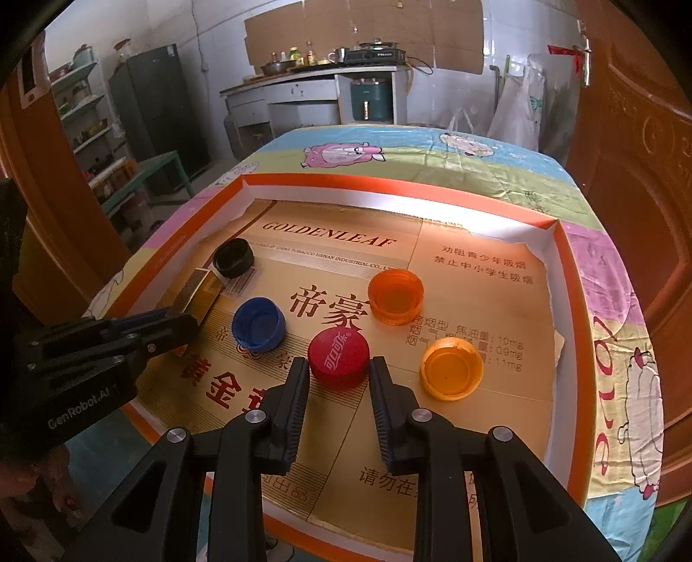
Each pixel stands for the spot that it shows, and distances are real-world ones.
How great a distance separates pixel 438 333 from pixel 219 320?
0.441 ft

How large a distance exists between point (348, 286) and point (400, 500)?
4.82 inches

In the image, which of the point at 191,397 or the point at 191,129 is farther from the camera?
the point at 191,129

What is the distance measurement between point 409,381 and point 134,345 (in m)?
0.137

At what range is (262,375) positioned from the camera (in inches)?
5.36

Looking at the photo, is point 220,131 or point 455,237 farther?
point 220,131

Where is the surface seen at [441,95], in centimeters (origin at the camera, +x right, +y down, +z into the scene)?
(67.3, -134.5, 131.9)

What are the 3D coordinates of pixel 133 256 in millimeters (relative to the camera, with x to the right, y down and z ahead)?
(-241, -46, 240)

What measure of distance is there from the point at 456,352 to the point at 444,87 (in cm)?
192.7

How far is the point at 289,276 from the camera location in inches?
6.89

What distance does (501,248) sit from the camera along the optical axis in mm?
175

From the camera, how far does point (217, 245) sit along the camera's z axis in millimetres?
212

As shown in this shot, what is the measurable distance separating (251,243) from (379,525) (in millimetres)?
210

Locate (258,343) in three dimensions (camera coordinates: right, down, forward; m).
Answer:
(-0.046, 0.026, 0.142)

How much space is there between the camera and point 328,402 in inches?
4.87

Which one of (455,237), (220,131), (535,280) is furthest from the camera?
(220,131)

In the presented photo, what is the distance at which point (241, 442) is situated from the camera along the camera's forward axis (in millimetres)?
66

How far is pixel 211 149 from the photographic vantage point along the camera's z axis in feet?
7.446

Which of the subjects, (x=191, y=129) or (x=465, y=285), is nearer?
(x=465, y=285)

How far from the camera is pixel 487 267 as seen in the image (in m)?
0.164

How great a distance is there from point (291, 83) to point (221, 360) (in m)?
1.681

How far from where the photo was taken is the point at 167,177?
1.900 metres

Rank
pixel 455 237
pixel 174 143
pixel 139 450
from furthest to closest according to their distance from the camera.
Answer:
pixel 174 143
pixel 455 237
pixel 139 450
